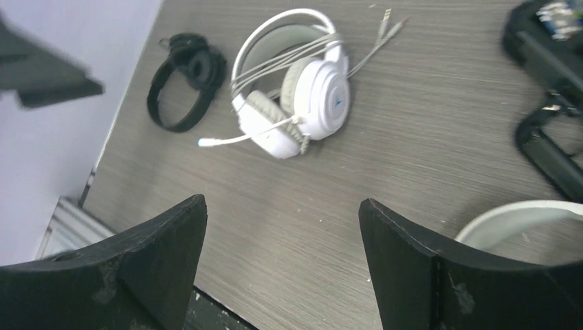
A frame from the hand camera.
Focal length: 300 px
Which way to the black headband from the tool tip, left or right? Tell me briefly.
Left, judging by the image.
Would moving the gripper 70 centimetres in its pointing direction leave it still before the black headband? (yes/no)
No.
